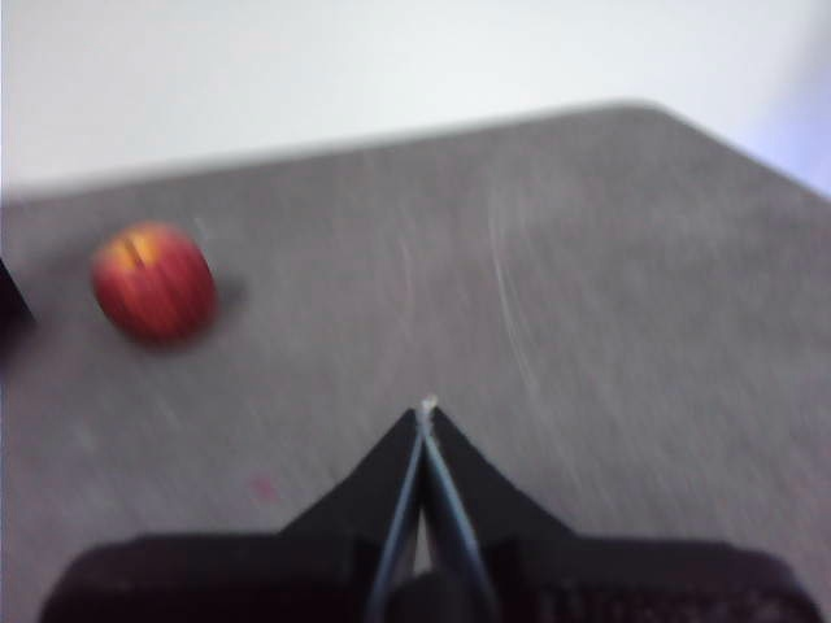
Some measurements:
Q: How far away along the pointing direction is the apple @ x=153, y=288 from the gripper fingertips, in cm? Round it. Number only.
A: 24
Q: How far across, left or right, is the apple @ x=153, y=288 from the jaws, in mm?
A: 173 to the left
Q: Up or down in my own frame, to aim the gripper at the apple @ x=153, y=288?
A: down
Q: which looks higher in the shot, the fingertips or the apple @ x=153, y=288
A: the apple @ x=153, y=288
